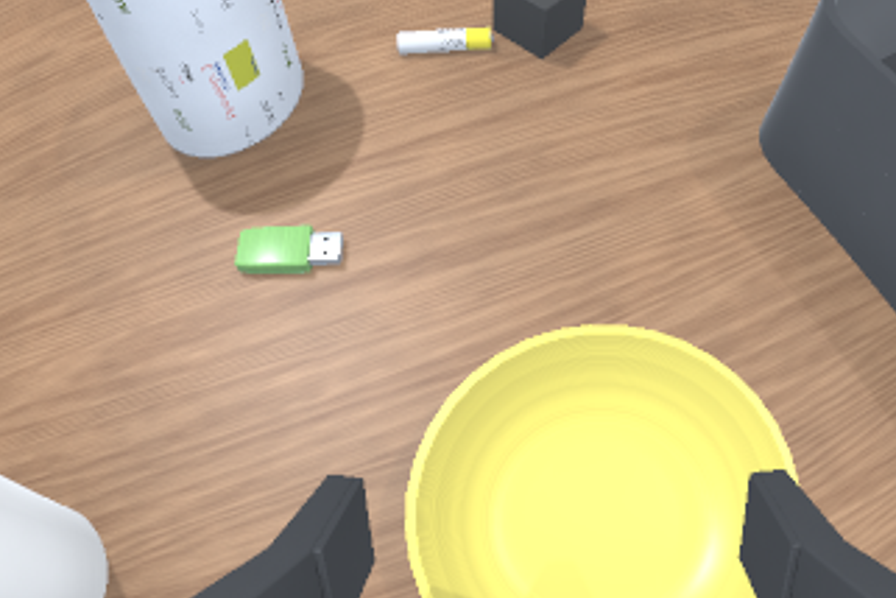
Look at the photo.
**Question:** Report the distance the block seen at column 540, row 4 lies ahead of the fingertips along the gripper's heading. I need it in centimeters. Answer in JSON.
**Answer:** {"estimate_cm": 16.3}

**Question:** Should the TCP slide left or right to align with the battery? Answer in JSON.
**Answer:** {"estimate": "left"}

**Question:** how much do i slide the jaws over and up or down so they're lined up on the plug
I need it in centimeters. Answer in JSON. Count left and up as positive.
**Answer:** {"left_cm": 10.2, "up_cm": 4.4}

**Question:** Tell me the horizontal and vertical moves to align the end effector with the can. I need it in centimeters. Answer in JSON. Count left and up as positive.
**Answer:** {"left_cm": 12.6, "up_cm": 13.4}

